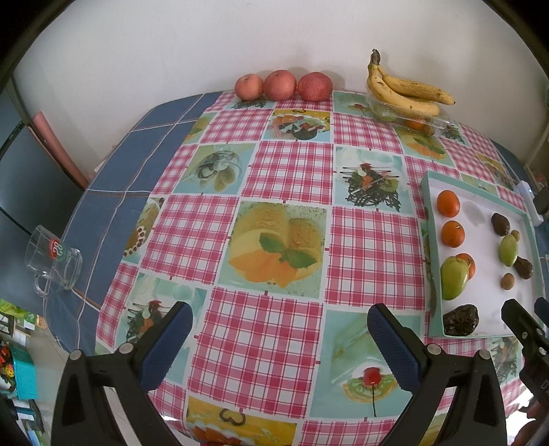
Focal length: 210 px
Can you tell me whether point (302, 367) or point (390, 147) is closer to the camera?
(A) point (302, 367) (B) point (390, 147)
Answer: (A) point (302, 367)
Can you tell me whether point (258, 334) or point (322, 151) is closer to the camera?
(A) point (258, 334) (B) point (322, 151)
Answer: (A) point (258, 334)
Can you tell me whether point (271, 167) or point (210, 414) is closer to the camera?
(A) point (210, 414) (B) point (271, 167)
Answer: (A) point (210, 414)
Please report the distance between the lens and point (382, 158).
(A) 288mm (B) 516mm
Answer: (A) 288mm
